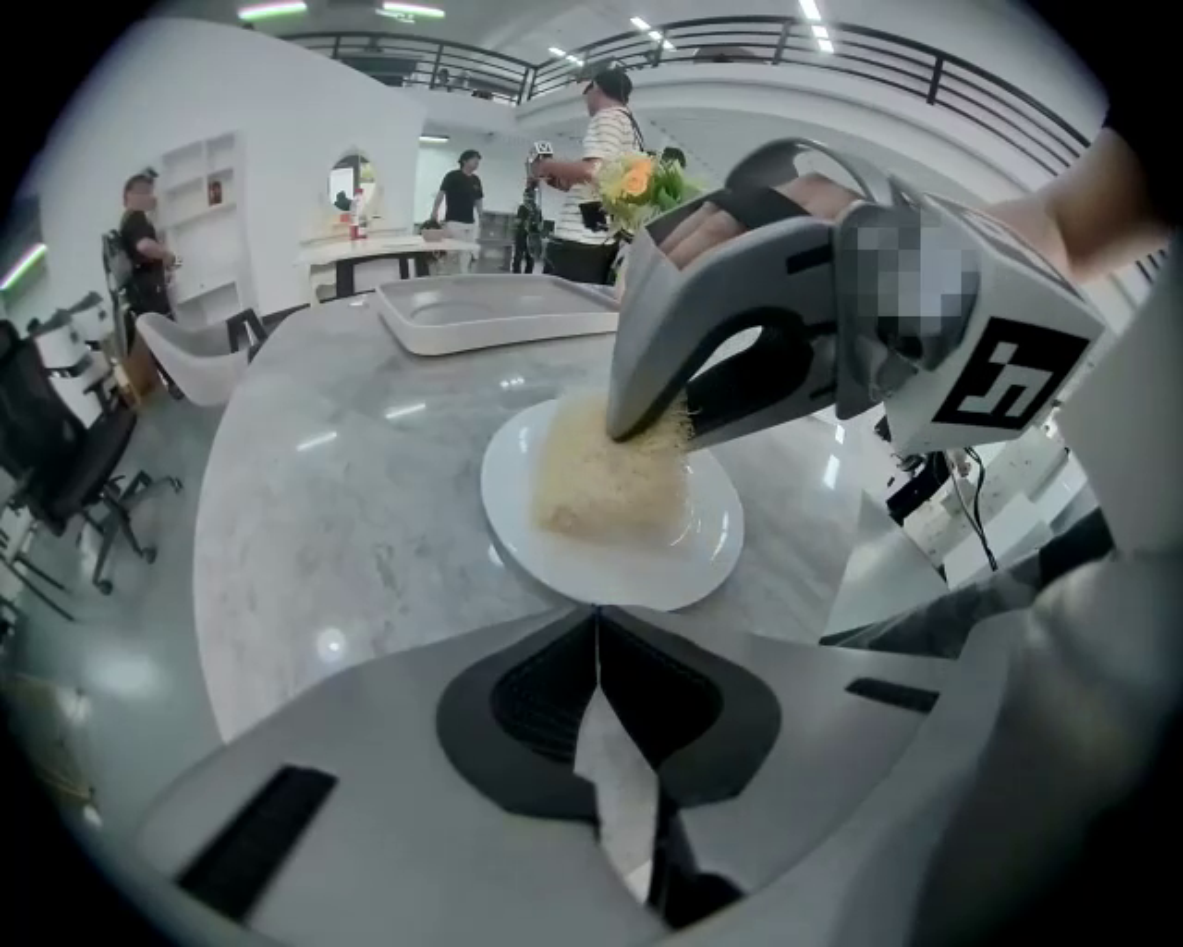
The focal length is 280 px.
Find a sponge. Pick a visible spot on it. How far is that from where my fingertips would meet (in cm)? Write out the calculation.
Where the fingertips would meet: pixel (613, 599), depth ≈ 11.0 cm
Sponge: pixel (597, 489), depth ≈ 11.6 cm
Ahead = object depth − fingertip depth = 11.6 − 11.0 = 0.6 cm
Right of the fingertips ≈ -0.6 cm
Down from the fingertips ≈ -4.6 cm
Distance = √(ahead² + right² + down²) = √(0.6² + (-0.6)² + (-4.6)²) = 4.7 cm
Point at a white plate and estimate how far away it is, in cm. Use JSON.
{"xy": [679, 574], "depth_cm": 12.1}
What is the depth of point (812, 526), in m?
0.180
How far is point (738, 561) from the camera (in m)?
0.142
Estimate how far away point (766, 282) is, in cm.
6.1
